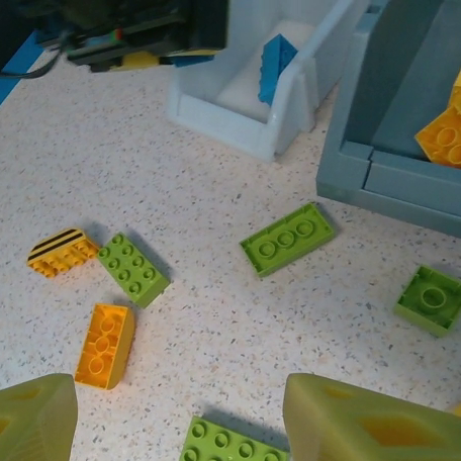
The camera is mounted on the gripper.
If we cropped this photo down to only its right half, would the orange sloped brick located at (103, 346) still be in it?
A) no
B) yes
A) no
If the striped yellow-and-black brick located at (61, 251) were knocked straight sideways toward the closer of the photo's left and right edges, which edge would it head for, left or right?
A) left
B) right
A) left
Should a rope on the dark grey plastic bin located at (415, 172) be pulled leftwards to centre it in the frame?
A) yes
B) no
A) yes
